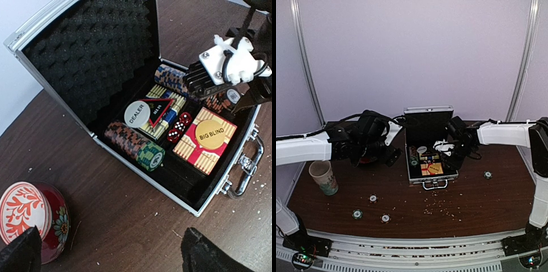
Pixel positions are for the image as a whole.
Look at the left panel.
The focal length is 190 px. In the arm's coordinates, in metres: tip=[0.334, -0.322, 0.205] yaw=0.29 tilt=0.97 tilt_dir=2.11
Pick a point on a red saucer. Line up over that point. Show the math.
Red saucer: pixel (31, 218)
Going straight down, the gripper lands at: (155, 236)
Offset right in the image: about -0.217 m
Offset up in the image: about 0.025 m
Image right, in the arm's axes = (cos(yaw), sin(yaw)) = (cos(0.29), sin(0.29)) = (0.958, 0.286)
Image up, in the arm's axes = (-sin(yaw), cos(yaw)) = (-0.286, 0.958)
Move = offset right * image right + offset up * image up = -0.217 * (0.958, 0.286) + 0.025 * (-0.286, 0.958) = (-0.215, -0.038) m
New position = tip + move = (0.334, -0.322) + (-0.215, -0.038) = (0.119, -0.360) m
Length of the move = sqrt((-0.215)^2 + (-0.038)^2) = 0.218 m
Lined up to begin with (within 0.02 m)? 0.218 >= 0.02, so no
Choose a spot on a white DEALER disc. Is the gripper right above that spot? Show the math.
White DEALER disc: pixel (137, 113)
Going straight down, the gripper lands at: (155, 236)
Offset right in the image: about -0.008 m
Offset up in the image: about 0.187 m
Image right, in the arm's axes = (cos(yaw), sin(yaw)) = (cos(0.29), sin(0.29)) = (0.958, 0.286)
Image up, in the arm's axes = (-sin(yaw), cos(yaw)) = (-0.286, 0.958)
Move = offset right * image right + offset up * image up = -0.008 * (0.958, 0.286) + 0.187 * (-0.286, 0.958) = (-0.061, 0.177) m
New position = tip + move = (0.334, -0.322) + (-0.061, 0.177) = (0.273, -0.145) m
Length of the move = sqrt((-0.061)^2 + 0.177^2) = 0.187 m
Lined up (within 0.02 m)? 0.187 >= 0.02, so no
